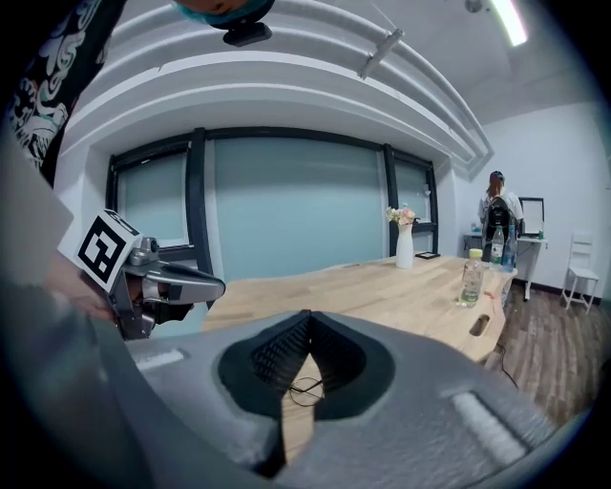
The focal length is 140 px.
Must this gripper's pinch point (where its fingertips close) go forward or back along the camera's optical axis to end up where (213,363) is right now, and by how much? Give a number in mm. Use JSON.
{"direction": "back", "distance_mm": 68}

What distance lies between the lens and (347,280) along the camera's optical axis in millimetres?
648

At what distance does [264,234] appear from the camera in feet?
3.53

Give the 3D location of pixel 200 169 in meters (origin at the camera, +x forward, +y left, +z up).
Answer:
(0.806, 0.741, 0.499)

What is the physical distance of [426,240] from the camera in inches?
65.79

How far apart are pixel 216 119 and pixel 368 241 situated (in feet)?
5.27

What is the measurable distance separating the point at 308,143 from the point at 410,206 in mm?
1375

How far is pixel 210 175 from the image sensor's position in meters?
0.91

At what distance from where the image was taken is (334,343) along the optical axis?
0.245 feet

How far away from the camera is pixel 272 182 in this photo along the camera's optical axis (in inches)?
41.47

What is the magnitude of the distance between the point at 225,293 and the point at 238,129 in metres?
1.13

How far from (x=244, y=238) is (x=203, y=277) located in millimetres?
909

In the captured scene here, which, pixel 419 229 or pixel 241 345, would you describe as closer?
pixel 241 345

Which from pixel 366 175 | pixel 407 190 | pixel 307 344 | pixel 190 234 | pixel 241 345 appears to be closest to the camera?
pixel 241 345

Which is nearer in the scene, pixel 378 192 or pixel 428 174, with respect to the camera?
pixel 378 192

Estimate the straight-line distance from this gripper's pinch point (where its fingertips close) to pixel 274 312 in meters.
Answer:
0.38

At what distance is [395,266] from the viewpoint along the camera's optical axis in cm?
74.7

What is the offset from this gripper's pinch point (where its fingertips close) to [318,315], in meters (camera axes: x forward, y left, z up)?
(-0.003, -0.016, -0.004)

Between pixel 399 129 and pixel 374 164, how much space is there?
42.0cm

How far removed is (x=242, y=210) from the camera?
3.319 ft

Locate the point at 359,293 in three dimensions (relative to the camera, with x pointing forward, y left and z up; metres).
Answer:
(0.510, -0.196, -0.195)

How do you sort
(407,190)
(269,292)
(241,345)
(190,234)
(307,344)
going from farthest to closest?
(407,190) > (190,234) > (269,292) > (307,344) > (241,345)

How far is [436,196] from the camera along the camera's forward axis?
5.144 feet

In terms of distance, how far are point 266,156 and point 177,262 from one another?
3.446ft

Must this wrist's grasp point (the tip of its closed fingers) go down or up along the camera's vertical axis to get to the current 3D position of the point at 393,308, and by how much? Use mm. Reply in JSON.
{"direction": "down", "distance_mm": 153}

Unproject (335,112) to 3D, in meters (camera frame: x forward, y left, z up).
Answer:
(0.813, -0.200, 0.916)
